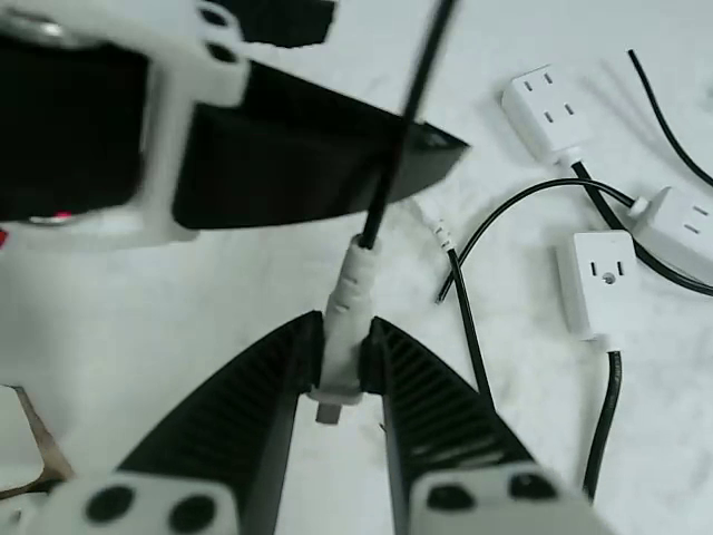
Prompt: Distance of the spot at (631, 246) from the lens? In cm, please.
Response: The camera is 23.4 cm from the spot at (631, 246).

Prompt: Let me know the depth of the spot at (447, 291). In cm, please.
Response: Looks like 24.9 cm.

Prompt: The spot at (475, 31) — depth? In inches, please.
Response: The camera is 12.7 in from the spot at (475, 31).

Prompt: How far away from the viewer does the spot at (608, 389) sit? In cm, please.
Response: The camera is 22.3 cm from the spot at (608, 389).

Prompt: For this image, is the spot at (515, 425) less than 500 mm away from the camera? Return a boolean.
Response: true

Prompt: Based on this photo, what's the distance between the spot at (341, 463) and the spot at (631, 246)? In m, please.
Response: Just about 0.163 m.

